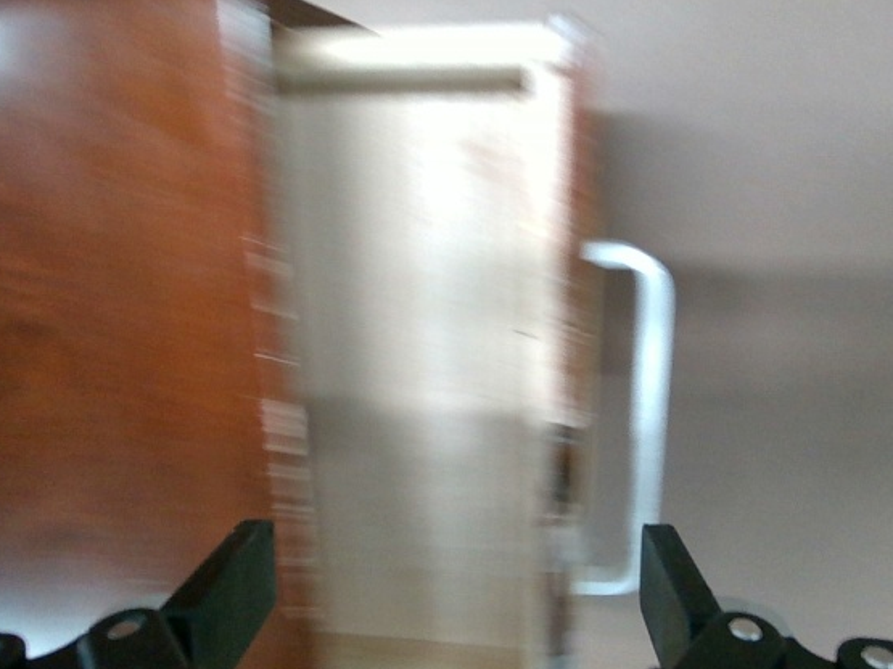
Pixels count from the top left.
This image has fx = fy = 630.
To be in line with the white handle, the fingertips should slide 0.117 m to the right.
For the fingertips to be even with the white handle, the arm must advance 0.251 m.
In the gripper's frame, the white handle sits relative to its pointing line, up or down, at 0.005 m up.
